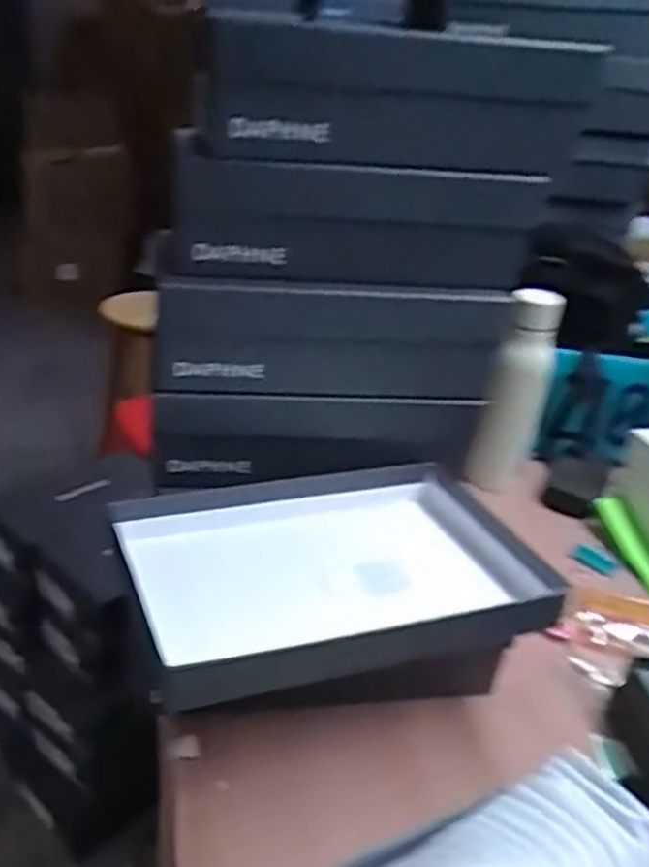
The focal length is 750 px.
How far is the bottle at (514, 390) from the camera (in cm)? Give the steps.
Edge pixels: (546, 290), (489, 491)
Physical size ≈ 24.0 cm
Size in pixels = √((546 - 489)² + (491 - 290)²) = 209 px
Depth = focal length · physical size / size in pixels = 750 · 24.0 / 209 = 86.1 cm
